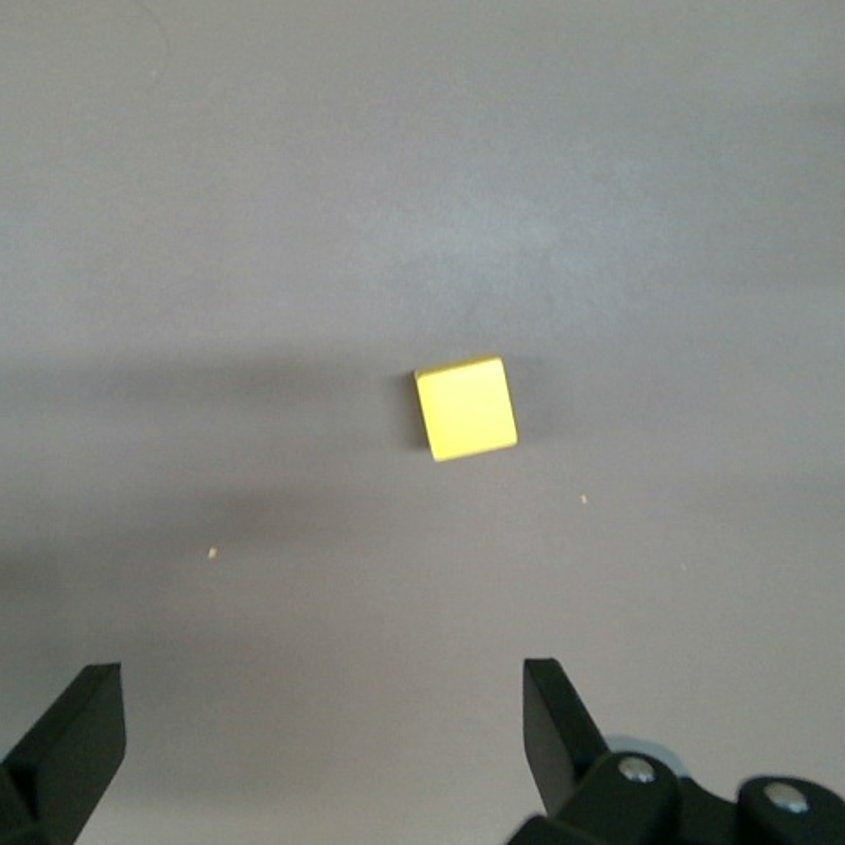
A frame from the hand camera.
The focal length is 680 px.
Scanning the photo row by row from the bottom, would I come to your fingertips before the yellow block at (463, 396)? yes
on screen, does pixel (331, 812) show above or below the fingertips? below
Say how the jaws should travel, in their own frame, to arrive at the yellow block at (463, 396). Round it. 7 centimeters to the right, 5 centimeters up, 22 centimeters forward
